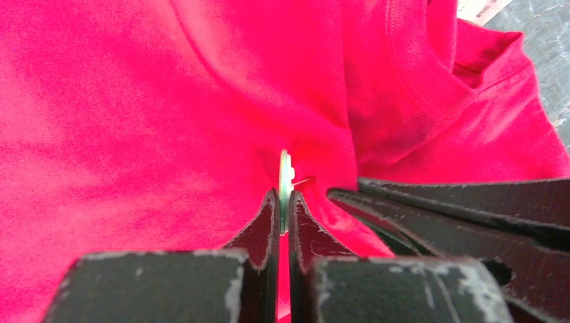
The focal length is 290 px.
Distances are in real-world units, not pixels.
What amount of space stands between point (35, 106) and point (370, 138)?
0.578 feet

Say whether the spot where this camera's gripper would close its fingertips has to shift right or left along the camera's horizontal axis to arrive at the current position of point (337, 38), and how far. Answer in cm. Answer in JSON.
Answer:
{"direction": "right", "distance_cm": 2.6}

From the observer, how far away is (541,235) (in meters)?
0.090

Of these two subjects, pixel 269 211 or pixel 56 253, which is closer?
pixel 269 211

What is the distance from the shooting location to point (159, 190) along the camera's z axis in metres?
0.156

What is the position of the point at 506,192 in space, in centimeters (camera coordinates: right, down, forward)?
(7.7, 1.1, 10.2)

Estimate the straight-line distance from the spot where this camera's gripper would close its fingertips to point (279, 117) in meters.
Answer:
0.043

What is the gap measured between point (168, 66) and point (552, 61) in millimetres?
271

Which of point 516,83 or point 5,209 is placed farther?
point 516,83

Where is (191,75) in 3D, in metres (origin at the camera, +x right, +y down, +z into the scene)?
(-0.052, -0.046, 0.152)

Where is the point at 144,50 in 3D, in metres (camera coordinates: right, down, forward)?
(-0.072, -0.056, 0.144)

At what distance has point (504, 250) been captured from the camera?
93 millimetres

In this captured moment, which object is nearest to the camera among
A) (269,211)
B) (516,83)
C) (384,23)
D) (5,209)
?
(269,211)

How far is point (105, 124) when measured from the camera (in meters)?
0.144

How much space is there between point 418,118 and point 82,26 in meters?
0.182

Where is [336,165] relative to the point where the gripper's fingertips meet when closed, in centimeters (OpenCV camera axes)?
(2.7, -1.7, 0.5)

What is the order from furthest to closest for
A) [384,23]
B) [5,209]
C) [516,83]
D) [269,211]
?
[516,83] > [384,23] > [5,209] > [269,211]

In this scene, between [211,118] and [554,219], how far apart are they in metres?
0.147

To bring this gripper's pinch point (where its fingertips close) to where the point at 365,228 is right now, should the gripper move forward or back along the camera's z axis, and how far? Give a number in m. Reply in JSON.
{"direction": "forward", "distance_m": 0.032}

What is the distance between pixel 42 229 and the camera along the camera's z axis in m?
0.144

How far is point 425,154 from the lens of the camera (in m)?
0.195

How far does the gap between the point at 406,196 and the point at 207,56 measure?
0.114 metres

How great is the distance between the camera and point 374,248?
7.49 inches

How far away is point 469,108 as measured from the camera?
0.191m

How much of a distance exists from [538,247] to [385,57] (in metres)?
0.126

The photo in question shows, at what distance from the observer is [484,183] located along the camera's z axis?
110 millimetres

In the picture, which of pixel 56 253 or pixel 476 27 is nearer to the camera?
pixel 56 253
